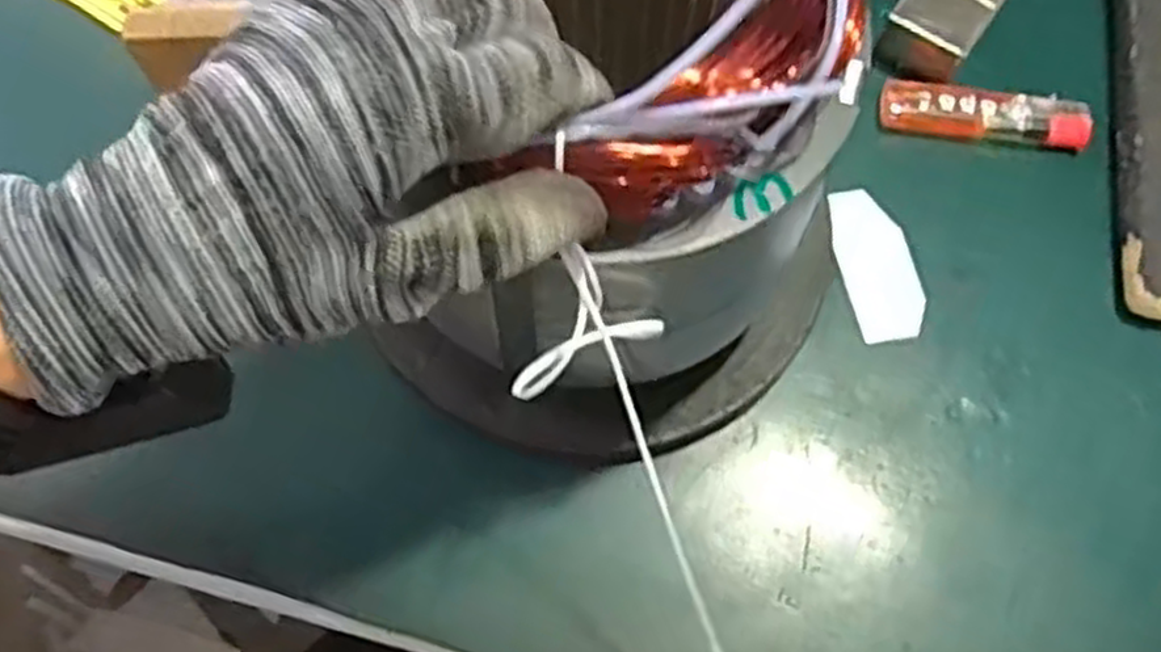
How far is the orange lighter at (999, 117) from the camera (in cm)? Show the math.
Edge pixels: (877, 105), (1094, 128)
Actual size: about 9.6 cm
Size in pixels = sqrt((1094 - 877)^2 + (128 - 105)^2) = 218 px
Focal length: about 970 px
Distance = focal length * actual size / size in pixels = 970 * 9.6 / 218 = 42.7 cm
